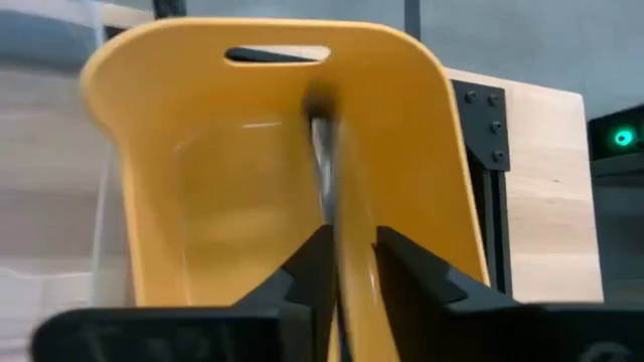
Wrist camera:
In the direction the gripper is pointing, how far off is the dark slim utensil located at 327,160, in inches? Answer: 3.8 inches
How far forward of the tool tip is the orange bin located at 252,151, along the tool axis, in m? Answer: 0.091 meters
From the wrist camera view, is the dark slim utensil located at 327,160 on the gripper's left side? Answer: yes
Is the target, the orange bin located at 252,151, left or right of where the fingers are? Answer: left
